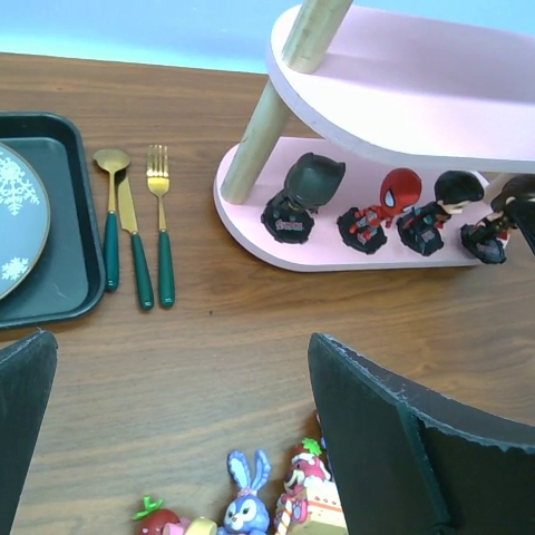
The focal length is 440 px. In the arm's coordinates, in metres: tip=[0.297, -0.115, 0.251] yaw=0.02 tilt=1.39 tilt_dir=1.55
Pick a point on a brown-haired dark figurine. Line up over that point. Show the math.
Brown-haired dark figurine: at (524, 205)
Spot straight below the gripper: (128, 450)
Gap right in the image ≈ 0.364 m
Gap up in the image ≈ 0.220 m
Image right, in the arm's axes = (cos(yaw), sin(yaw)) = (cos(0.02), sin(0.02)) = (1.000, 0.020)
Image up, in the arm's axes = (-sin(yaw), cos(yaw)) = (-0.020, 1.000)
Move = gap right × image right + gap up × image up = 0.364 × (1.000, 0.020) + 0.220 × (-0.020, 1.000) = (0.360, 0.227) m
Goal = tip + move = (0.297, -0.115) + (0.360, 0.227) = (0.657, 0.112) m
Length of the move = √(0.360² + 0.227²) = 0.426 m
Lined up to begin with (within 0.02 m)? 0.426 ≥ 0.02, so no
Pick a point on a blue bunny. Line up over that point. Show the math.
Blue bunny: at (246, 517)
Spot straight below the gripper: (128, 450)
Gap right in the image ≈ 0.085 m
Gap up in the image ≈ -0.048 m
Image right, in the arm's axes = (cos(yaw), sin(yaw)) = (cos(0.02), sin(0.02)) = (1.000, 0.020)
Image up, in the arm's axes = (-sin(yaw), cos(yaw)) = (-0.020, 1.000)
Move = gap right × image right + gap up × image up = 0.085 × (1.000, 0.020) + (-0.048) × (-0.020, 1.000) = (0.086, -0.046) m
Goal = tip + move = (0.297, -0.115) + (0.086, -0.046) = (0.383, -0.161) m
Length of the move = √(0.086² + (-0.046)²) = 0.098 m
Lined up to begin with (within 0.02 m)? 0.098 ≥ 0.02, so no
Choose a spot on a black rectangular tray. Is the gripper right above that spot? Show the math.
Black rectangular tray: at (62, 289)
Spot straight below the gripper: (128, 450)
Gap right in the image ≈ -0.071 m
Gap up in the image ≈ 0.136 m
Image right, in the arm's axes = (cos(yaw), sin(yaw)) = (cos(0.02), sin(0.02)) = (1.000, 0.020)
Image up, in the arm's axes = (-sin(yaw), cos(yaw)) = (-0.020, 1.000)
Move = gap right × image right + gap up × image up = -0.071 × (1.000, 0.020) + 0.136 × (-0.020, 1.000) = (-0.074, 0.135) m
Goal = tip + move = (0.297, -0.115) + (-0.074, 0.135) = (0.223, 0.020) m
Length of the move = √((-0.074)² + 0.135²) = 0.154 m
Lined up (within 0.02 m)? 0.154 ≥ 0.02, so no
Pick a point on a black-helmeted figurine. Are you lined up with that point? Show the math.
Black-helmeted figurine: at (313, 178)
Spot straight below the gripper: (128, 450)
Gap right in the image ≈ 0.133 m
Gap up in the image ≈ 0.207 m
Image right, in the arm's axes = (cos(yaw), sin(yaw)) = (cos(0.02), sin(0.02)) = (1.000, 0.020)
Image up, in the arm's axes = (-sin(yaw), cos(yaw)) = (-0.020, 1.000)
Move = gap right × image right + gap up × image up = 0.133 × (1.000, 0.020) + 0.207 × (-0.020, 1.000) = (0.129, 0.210) m
Goal = tip + move = (0.297, -0.115) + (0.129, 0.210) = (0.426, 0.095) m
Length of the move = √(0.129² + 0.210²) = 0.246 m
Lined up (within 0.02 m)? 0.246 ≥ 0.02, so no
